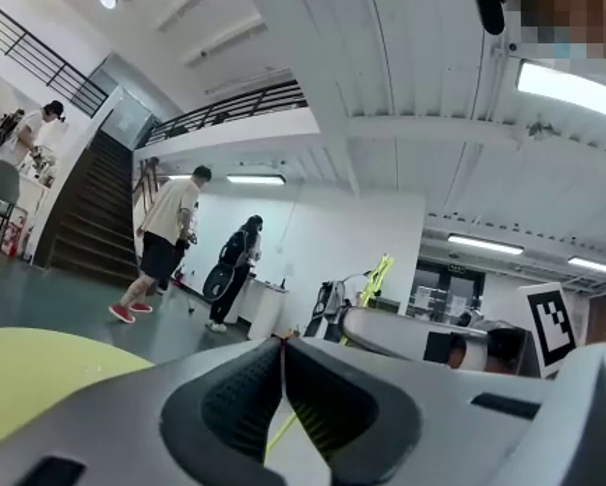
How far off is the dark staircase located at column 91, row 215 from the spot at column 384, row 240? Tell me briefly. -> approx 4.09 metres
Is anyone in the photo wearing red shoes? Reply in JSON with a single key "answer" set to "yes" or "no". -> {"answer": "yes"}
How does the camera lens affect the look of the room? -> The wide-angle lens makes the room look tilted and curved.
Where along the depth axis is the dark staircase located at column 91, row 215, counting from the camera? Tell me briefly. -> 2.13 metres.
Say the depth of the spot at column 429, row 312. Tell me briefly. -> 4.27 metres, roughly.
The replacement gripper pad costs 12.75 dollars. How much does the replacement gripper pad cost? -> The replacement gripper pad costs 12.75 dollars.
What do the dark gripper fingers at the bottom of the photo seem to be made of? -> They seem to be made of a dark rubber or plastic.
